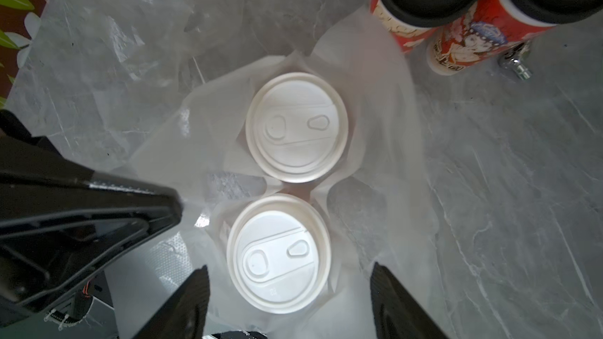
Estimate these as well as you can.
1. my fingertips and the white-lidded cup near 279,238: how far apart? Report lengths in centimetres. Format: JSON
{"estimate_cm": 9.6}
